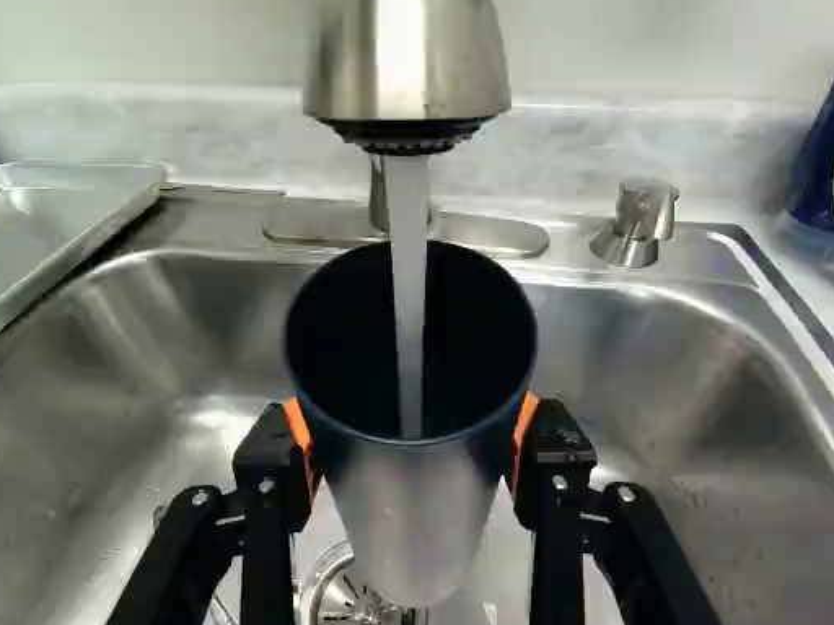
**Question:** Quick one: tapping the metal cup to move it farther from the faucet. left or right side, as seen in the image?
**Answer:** right

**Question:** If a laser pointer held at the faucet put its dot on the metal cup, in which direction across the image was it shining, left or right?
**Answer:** left

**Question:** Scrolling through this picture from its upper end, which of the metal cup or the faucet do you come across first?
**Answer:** the faucet

